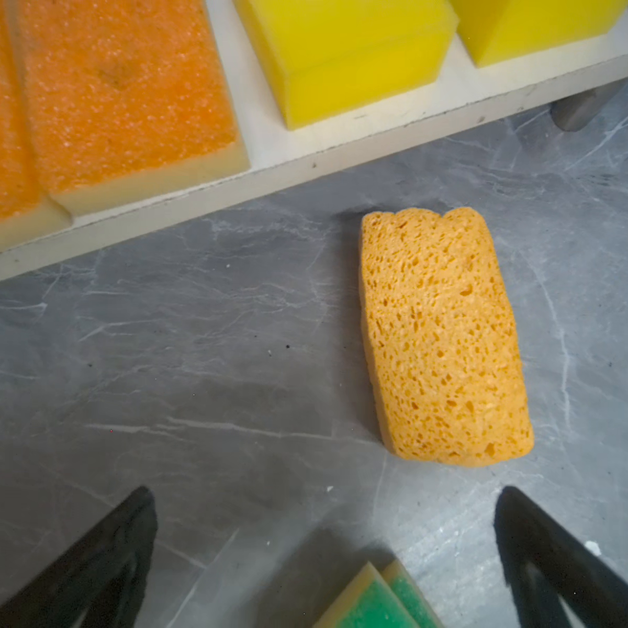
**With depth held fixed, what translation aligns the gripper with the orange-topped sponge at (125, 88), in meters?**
0.070 left and 0.097 up

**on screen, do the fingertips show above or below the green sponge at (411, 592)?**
above

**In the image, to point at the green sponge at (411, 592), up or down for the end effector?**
down

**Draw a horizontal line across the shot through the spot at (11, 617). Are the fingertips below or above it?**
above

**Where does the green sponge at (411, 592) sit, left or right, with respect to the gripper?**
right

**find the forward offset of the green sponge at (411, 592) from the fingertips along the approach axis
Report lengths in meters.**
0.020

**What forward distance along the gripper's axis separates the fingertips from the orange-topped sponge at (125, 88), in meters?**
0.084

